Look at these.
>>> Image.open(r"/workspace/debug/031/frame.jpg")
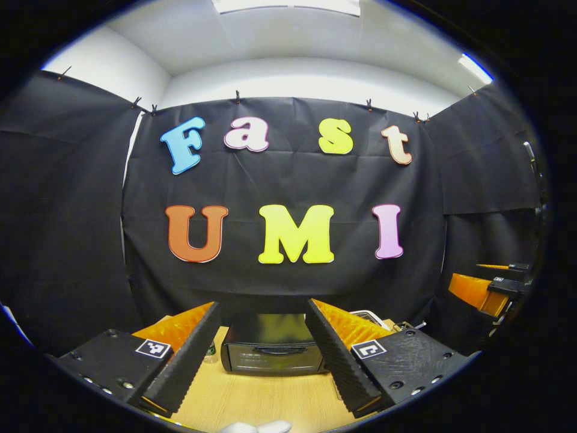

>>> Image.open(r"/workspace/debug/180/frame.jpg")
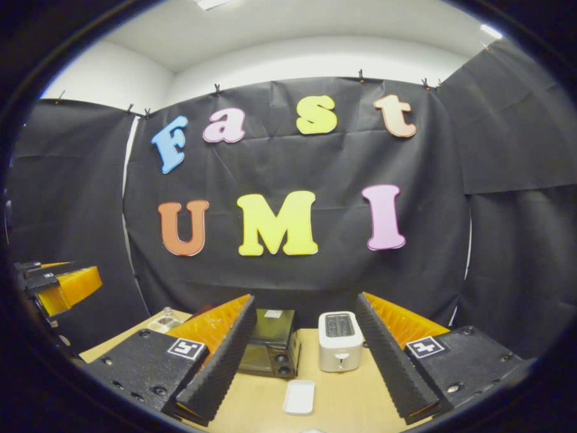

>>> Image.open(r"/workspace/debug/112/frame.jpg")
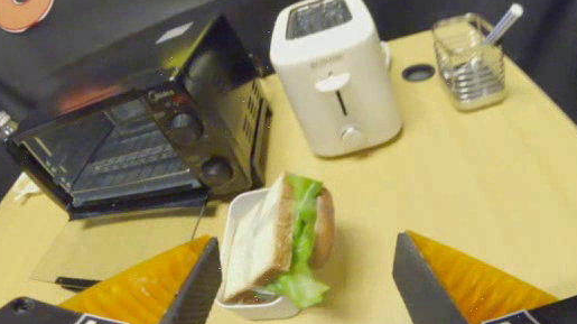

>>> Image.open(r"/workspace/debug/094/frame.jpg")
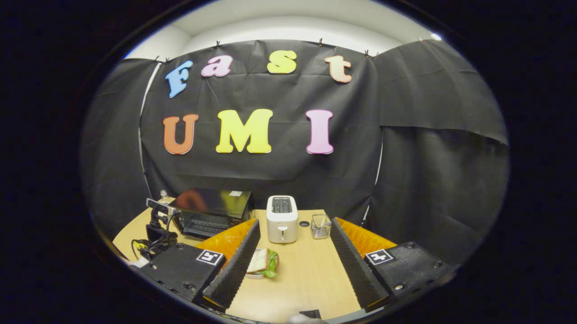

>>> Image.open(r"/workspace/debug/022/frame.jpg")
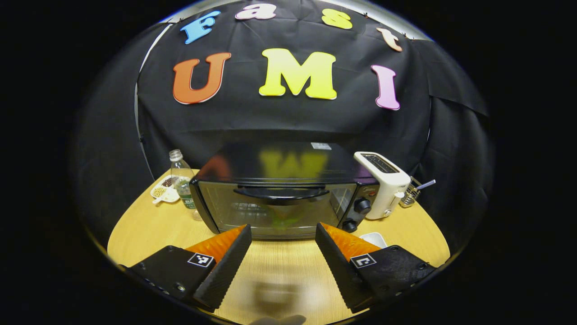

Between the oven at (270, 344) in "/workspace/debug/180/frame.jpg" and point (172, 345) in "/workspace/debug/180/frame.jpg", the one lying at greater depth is the oven at (270, 344) in "/workspace/debug/180/frame.jpg".
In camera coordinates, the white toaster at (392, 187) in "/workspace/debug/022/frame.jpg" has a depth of 0.278 metres.
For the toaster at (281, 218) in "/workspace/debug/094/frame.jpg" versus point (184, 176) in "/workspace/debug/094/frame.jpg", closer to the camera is the toaster at (281, 218) in "/workspace/debug/094/frame.jpg".
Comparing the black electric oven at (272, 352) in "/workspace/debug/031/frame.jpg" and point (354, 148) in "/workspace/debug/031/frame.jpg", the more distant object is point (354, 148) in "/workspace/debug/031/frame.jpg".
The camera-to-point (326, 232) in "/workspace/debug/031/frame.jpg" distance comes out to 0.875 metres.
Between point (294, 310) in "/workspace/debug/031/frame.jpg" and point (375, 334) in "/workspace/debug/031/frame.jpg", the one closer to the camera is point (375, 334) in "/workspace/debug/031/frame.jpg".
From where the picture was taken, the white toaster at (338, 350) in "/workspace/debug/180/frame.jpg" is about 0.403 metres away.
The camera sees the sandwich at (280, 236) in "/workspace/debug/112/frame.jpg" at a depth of 0.238 metres.
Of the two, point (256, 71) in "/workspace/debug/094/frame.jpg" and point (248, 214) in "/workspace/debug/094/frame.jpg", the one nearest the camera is point (248, 214) in "/workspace/debug/094/frame.jpg".
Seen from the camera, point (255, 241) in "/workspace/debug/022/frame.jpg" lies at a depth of 0.290 metres.
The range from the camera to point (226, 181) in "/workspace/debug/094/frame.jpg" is 0.856 metres.
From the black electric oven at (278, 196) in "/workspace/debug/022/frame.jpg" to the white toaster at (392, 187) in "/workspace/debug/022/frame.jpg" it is 0.279 metres.
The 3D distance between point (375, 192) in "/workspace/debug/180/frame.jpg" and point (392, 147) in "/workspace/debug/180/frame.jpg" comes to 0.264 metres.
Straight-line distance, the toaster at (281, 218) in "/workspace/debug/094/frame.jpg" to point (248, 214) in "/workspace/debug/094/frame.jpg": 0.142 metres.
